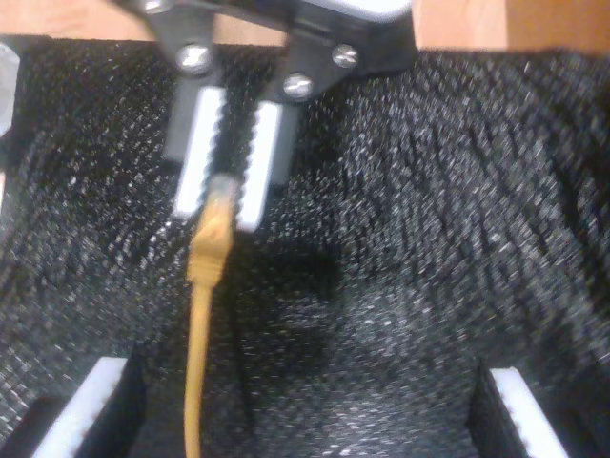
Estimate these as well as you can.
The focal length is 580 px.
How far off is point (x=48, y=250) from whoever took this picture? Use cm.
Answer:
45.3
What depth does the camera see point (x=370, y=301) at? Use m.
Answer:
0.448
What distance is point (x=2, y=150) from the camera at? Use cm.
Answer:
47.1
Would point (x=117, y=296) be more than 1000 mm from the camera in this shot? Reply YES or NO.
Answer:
NO
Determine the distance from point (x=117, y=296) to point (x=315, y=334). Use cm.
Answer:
15.3
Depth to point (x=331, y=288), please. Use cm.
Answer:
44.9
